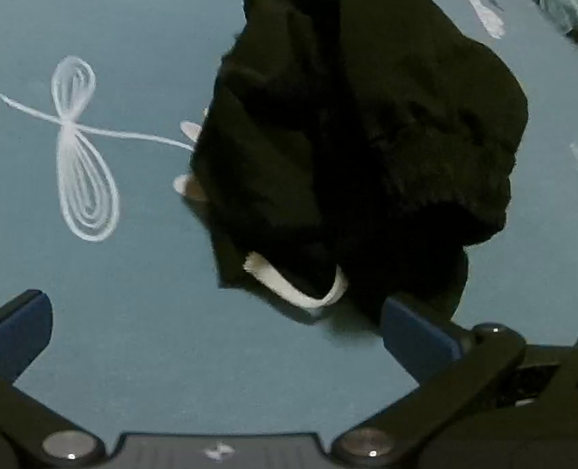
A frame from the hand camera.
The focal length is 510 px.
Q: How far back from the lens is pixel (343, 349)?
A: Pixel (343, 349) sits about 28.4 centimetres away.
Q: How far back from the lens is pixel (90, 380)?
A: Pixel (90, 380) sits about 21.5 centimetres away.
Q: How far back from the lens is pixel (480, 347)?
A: Pixel (480, 347) sits about 9.1 centimetres away.
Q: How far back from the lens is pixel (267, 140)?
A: Pixel (267, 140) sits about 26.2 centimetres away.
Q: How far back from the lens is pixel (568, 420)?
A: Pixel (568, 420) sits about 6.3 centimetres away.
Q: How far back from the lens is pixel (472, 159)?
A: Pixel (472, 159) sits about 24.8 centimetres away.
